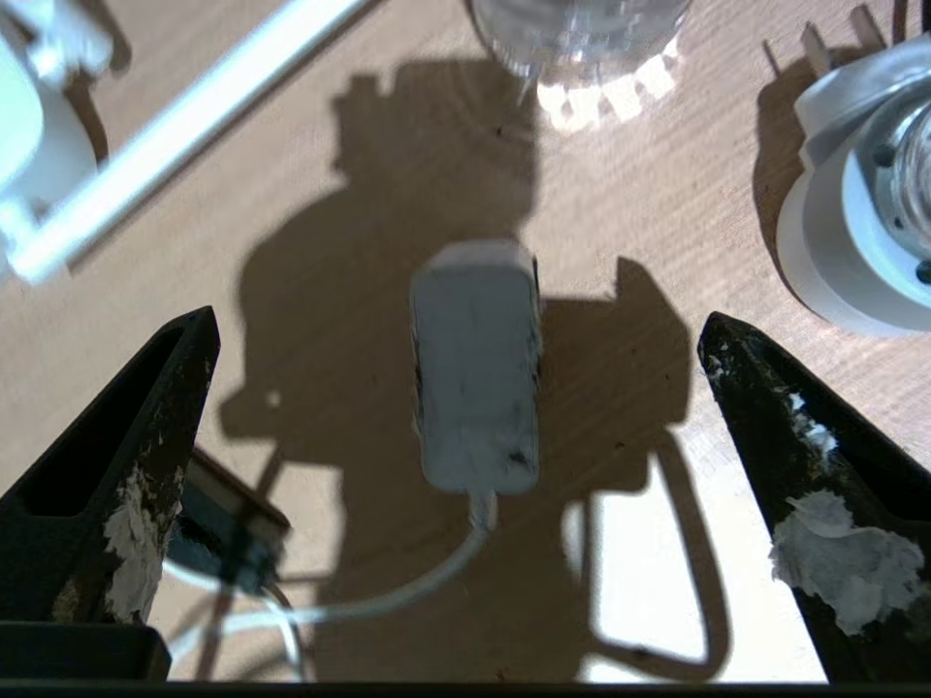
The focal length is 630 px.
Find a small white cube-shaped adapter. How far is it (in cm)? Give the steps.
Position in the image: (473, 287)
Edge pixels: (417, 369), (537, 365)
Size in pixels = √((537 − 417)² + (369 − 365)²) = 120 px
Physical size ≈ 2.7 cm
Distance = focal length × physical size / size in pixels = 630 × 2.7 / 120 = 14.2 cm
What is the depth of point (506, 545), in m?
0.189
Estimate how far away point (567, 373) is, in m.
0.188
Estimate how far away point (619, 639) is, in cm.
18.2
